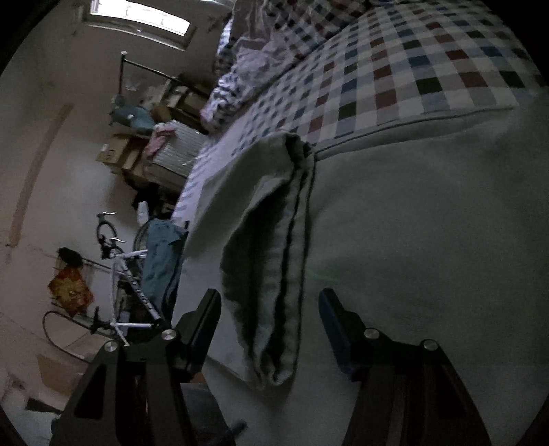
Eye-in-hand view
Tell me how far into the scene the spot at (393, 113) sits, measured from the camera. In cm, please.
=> It's 14.1cm away.
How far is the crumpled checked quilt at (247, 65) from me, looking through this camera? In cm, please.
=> Roughly 49.1cm.
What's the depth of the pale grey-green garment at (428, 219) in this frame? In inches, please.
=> I'd estimate 3.6in.
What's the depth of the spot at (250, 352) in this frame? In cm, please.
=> Approximately 14.0cm.
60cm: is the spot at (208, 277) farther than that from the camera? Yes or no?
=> No.
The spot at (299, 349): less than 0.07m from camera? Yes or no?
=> No.
